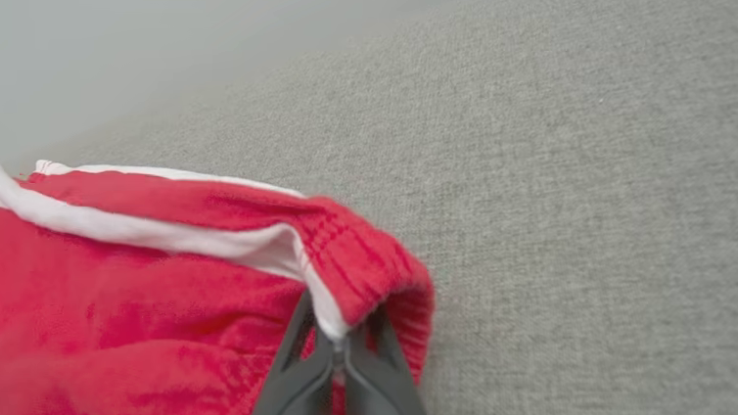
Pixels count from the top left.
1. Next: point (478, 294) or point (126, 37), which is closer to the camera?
point (478, 294)
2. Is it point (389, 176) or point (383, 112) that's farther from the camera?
point (383, 112)
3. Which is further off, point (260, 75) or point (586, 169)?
point (260, 75)
